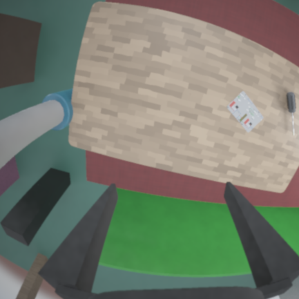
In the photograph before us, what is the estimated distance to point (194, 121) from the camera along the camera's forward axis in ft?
1.216

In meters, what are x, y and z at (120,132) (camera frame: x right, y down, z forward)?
(-0.066, -0.039, 0.398)

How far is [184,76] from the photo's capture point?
33.3 cm

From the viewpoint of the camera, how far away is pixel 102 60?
1.099 ft

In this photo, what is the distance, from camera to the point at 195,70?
326 millimetres

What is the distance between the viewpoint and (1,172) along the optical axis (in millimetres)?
1288

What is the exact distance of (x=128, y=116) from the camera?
38.1 cm

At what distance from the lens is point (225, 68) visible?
315 millimetres

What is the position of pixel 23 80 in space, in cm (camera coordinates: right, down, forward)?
(-95.6, -49.4, 101.4)

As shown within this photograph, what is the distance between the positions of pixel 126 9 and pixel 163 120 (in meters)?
0.259

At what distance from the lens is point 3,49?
28.28 inches

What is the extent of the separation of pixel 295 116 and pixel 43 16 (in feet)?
5.417

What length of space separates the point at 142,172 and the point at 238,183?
25.5cm

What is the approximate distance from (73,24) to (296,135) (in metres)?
1.411

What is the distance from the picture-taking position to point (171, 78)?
33.8 centimetres

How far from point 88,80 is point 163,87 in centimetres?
16.8

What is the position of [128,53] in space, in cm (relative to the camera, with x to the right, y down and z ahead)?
(-4.9, -19.6, 32.5)

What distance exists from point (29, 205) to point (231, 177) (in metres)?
1.260
